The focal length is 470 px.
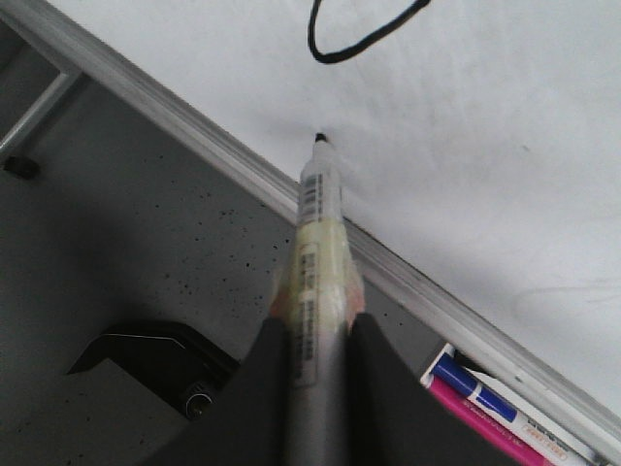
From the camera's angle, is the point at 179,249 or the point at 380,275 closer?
the point at 380,275

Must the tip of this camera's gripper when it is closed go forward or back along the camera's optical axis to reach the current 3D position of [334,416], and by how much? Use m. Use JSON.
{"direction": "back", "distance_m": 0.021}

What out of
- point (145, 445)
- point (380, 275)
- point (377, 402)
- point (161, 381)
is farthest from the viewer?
point (161, 381)

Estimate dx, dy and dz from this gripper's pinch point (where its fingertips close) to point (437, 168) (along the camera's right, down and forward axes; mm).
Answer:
(44, -52, 57)

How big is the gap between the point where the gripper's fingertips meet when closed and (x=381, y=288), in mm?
99

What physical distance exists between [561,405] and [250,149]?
0.170 meters

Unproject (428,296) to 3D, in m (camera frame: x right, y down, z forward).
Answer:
(0.049, 0.032, 0.204)

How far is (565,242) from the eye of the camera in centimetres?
16.4

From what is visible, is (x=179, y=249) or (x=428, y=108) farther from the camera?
(x=179, y=249)

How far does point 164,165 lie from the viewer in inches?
44.13

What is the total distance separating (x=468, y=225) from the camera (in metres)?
0.180

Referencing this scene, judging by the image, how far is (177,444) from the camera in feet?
0.214

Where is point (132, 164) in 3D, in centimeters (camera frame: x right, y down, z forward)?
(-42.9, -13.7, 112.5)

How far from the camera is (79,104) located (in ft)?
3.784

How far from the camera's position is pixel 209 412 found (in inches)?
2.92

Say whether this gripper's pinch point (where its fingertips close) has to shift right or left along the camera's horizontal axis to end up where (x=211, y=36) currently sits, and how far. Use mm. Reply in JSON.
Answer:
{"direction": "left", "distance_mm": 43}

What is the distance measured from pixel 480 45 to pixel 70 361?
1.128 metres

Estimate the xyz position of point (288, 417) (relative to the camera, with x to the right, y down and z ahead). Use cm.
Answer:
(-0.5, 4.0, 9.7)

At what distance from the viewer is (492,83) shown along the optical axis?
15.0 centimetres

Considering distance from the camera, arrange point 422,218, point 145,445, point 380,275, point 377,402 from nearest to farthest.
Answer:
point 377,402 → point 422,218 → point 380,275 → point 145,445

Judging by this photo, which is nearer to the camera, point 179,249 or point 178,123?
point 178,123

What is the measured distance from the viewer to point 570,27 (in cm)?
13.3

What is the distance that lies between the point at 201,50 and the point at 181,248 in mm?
931

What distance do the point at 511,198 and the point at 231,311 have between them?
945 millimetres

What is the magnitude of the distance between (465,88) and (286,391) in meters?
0.110

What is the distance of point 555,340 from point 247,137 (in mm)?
151

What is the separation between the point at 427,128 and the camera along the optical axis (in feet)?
0.553
